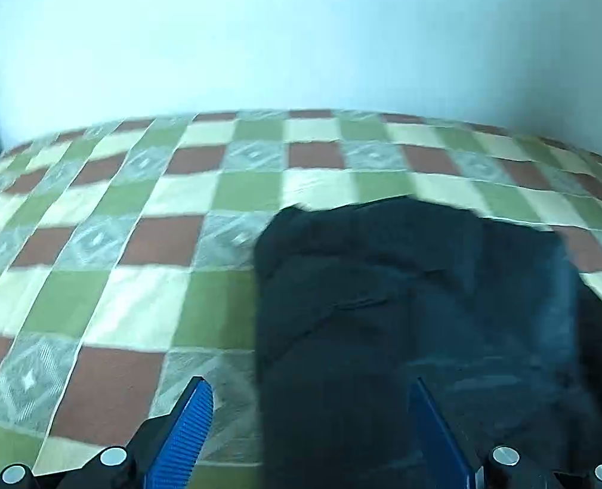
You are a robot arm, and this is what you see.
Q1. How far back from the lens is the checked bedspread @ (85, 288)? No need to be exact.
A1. The checked bedspread @ (85, 288) has a depth from the camera of 15 in.

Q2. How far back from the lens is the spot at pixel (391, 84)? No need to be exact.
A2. The spot at pixel (391, 84) has a depth from the camera of 30 in.

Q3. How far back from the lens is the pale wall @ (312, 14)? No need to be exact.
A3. The pale wall @ (312, 14) has a depth from the camera of 27 in.

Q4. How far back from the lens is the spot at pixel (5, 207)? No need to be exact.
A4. The spot at pixel (5, 207) has a depth from the camera of 21 in.

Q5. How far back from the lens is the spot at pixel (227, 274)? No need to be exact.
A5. The spot at pixel (227, 274) has a depth from the camera of 16 in.

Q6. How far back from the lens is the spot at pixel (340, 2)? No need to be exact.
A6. The spot at pixel (340, 2) has a depth from the camera of 26 in.

